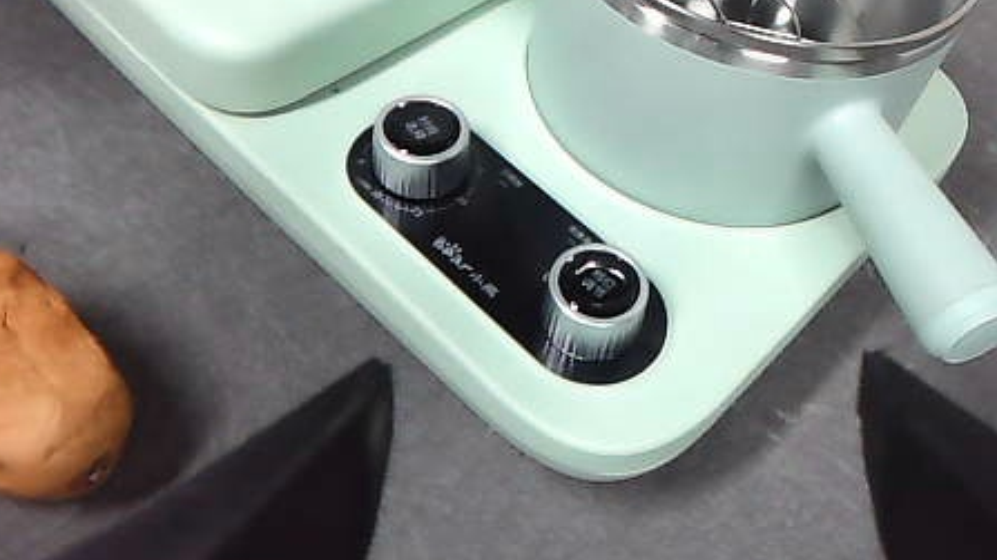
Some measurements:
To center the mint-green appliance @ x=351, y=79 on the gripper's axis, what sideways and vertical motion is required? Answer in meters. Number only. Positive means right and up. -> (-0.105, -0.042)
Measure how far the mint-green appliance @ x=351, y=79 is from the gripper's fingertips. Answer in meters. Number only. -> 0.287
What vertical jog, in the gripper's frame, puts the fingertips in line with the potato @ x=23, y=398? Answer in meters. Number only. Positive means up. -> -0.102
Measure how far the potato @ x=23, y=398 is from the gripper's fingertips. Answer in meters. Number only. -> 0.250
